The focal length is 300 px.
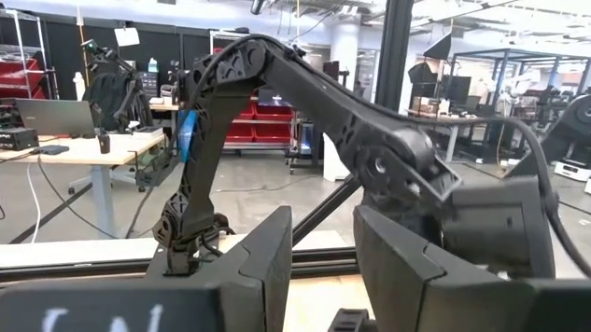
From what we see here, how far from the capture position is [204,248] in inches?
23.90

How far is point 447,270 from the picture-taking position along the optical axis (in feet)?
0.20

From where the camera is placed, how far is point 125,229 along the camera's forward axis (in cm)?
227.0

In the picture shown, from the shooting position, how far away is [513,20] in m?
4.62

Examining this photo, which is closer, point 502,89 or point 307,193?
point 307,193

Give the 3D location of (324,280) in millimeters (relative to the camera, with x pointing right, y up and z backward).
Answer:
(57, -226, -594)

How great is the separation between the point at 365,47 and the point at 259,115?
1.94 m

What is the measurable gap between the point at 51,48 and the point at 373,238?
184.96 inches

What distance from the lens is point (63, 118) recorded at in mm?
1802

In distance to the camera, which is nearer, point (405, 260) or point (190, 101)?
point (405, 260)

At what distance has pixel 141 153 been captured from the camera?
1.68 metres

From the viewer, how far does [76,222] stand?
2281mm

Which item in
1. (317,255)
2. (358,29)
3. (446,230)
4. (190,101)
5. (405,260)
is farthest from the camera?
(358,29)

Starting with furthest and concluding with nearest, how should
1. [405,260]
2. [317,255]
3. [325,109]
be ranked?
[317,255] > [325,109] > [405,260]

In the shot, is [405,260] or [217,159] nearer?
[405,260]

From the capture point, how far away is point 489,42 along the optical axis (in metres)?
4.70

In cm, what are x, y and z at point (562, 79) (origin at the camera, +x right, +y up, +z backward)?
(403.6, 130.5, -450.6)

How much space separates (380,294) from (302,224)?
0.50 meters

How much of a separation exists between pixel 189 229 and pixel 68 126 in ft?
5.90

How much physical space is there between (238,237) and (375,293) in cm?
67.1

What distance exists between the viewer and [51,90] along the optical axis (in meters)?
3.59

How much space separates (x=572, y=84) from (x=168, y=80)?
599.7cm

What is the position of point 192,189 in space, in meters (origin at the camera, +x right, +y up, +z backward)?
(-0.165, -0.038, -0.485)
